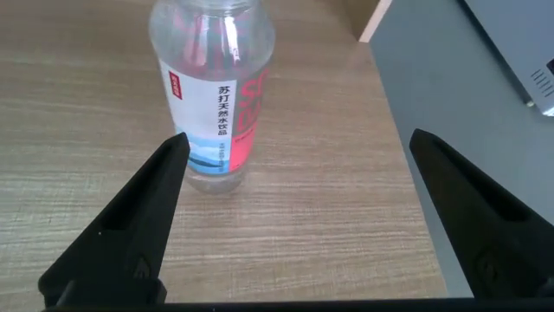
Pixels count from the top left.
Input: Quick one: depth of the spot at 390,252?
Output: ~26.9 cm.
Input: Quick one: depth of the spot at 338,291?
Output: ~24.3 cm.
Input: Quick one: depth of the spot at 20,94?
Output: ~26.3 cm.
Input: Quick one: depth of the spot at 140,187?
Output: ~8.7 cm.
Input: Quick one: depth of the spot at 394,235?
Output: ~27.8 cm.
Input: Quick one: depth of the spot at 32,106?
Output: ~26.0 cm.
